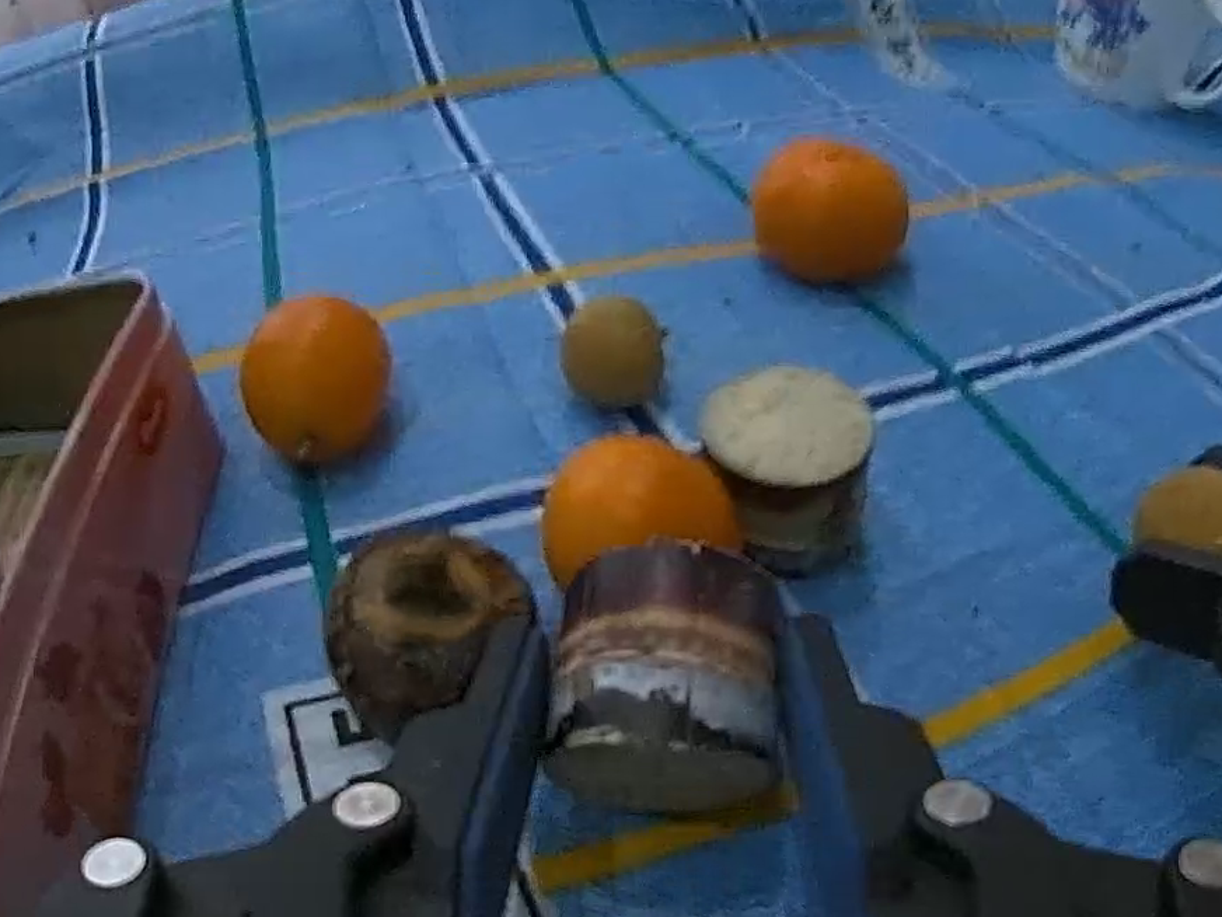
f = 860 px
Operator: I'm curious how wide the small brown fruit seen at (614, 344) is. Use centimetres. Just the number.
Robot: 2.3
